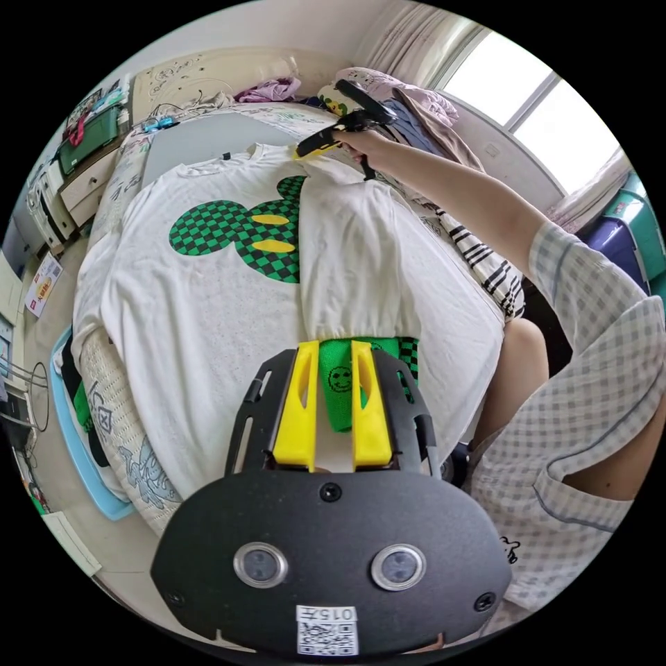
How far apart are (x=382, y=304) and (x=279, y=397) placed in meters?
0.193

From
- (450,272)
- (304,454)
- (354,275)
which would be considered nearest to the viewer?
(304,454)

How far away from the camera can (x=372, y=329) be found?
224mm

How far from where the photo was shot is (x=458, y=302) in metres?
0.324

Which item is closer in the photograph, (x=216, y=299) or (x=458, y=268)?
(x=216, y=299)

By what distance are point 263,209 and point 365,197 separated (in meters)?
0.203

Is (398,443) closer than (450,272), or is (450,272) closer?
(398,443)

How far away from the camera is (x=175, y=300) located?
0.585ft

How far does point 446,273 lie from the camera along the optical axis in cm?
34.4

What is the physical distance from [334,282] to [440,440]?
254 millimetres

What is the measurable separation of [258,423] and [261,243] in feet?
0.825

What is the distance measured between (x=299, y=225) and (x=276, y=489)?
0.309 meters

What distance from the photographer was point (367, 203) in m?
0.317

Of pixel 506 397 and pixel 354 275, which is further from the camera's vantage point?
pixel 506 397

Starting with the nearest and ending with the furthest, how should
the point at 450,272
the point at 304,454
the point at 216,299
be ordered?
the point at 304,454 → the point at 216,299 → the point at 450,272

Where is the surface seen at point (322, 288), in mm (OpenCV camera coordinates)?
(-15, -62, 231)

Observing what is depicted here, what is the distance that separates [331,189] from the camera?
0.312 m

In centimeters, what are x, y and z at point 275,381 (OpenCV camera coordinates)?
(-2.8, 2.1, 9.0)

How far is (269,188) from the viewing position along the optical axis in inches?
11.34

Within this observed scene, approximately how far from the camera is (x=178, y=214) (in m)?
0.217

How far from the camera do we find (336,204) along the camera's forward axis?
29.6 cm

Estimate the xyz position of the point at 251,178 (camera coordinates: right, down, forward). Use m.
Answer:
(-0.166, -0.321, 0.289)

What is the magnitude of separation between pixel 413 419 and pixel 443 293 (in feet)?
1.038
